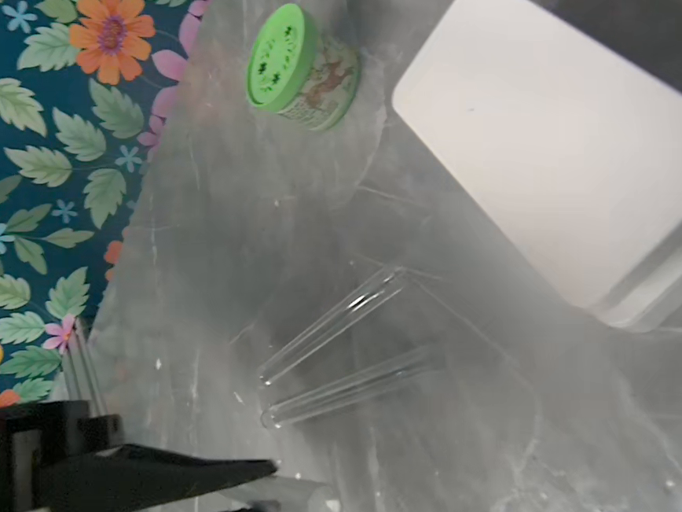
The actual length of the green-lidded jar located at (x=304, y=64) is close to 7.9 centimetres.
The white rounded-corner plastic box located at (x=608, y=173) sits 17.1 centimetres from the camera.
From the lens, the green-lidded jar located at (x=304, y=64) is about 33.5 centimetres away.
